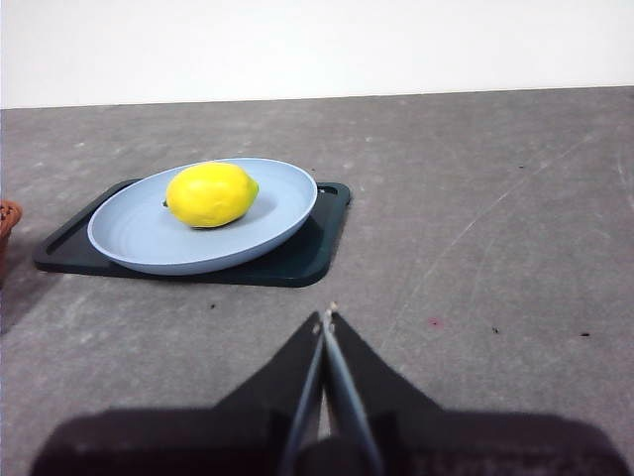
What's the distance to the light blue plate at (129, 236) from the camera position?
409 mm
The spot at pixel (579, 72) closer than the flat black tray at (307, 260)? Return a boolean.
false
What's the as-the-crow-flies distance from the spot at pixel (579, 72) to the spot at pixel (65, 271)?
745 mm
